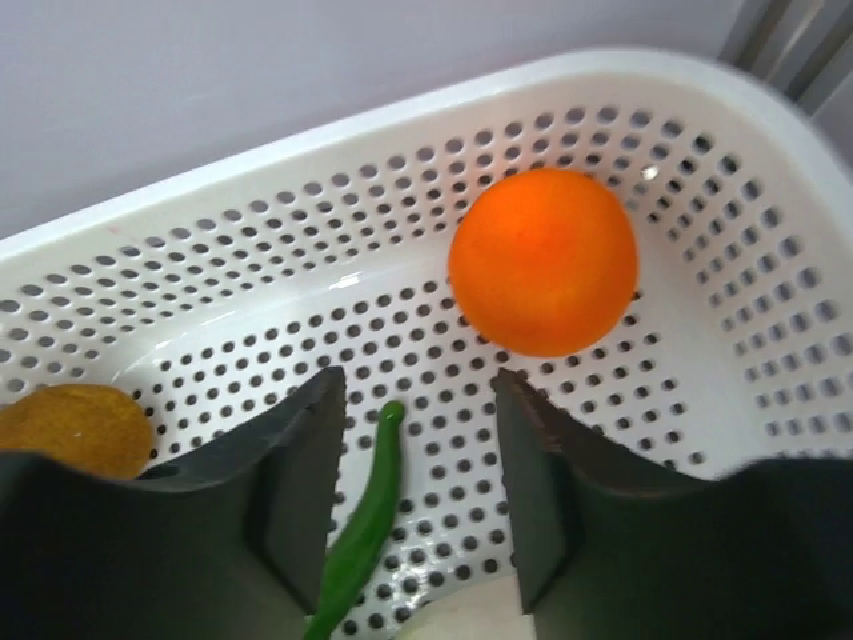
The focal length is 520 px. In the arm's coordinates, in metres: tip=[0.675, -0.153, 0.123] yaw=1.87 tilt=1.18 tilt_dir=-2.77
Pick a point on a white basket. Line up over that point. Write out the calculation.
White basket: pixel (200, 292)
Going straight down, the gripper lands at: (457, 420)
Gap right in the image ≈ -0.121 m
Gap up in the image ≈ 0.059 m
Image right, in the arm's axes = (cos(yaw), sin(yaw)) = (cos(1.87), sin(1.87)) = (-0.295, 0.956)
Image up, in the arm's axes = (-sin(yaw), cos(yaw)) = (-0.956, -0.295)
Move = gap right × image right + gap up × image up = -0.121 × (-0.295, 0.956) + 0.059 × (-0.956, -0.295) = (-0.021, -0.133) m
New position = tip + move = (0.675, -0.153) + (-0.021, -0.133) = (0.654, -0.286) m
Distance to move = √((-0.021)² + (-0.133)²) = 0.135 m
Lined up to begin with (within 0.02 m)? 0.135 ≥ 0.02, so no
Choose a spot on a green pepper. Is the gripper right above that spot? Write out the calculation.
Green pepper: pixel (353, 554)
Going straight down, the gripper lands at: (457, 420)
Gap right in the image ≈ -0.042 m
Gap up in the image ≈ -0.056 m
Image right, in the arm's axes = (cos(yaw), sin(yaw)) = (cos(1.87), sin(1.87)) = (-0.295, 0.956)
Image up, in the arm's axes = (-sin(yaw), cos(yaw)) = (-0.956, -0.295)
Move = gap right × image right + gap up × image up = -0.042 × (-0.295, 0.956) + (-0.056) × (-0.956, -0.295) = (0.066, -0.024) m
New position = tip + move = (0.675, -0.153) + (0.066, -0.024) = (0.741, -0.177) m
Distance to move = √(0.066² + (-0.024)²) = 0.070 m
Lined up (within 0.02 m)? 0.070 ≥ 0.02, so no
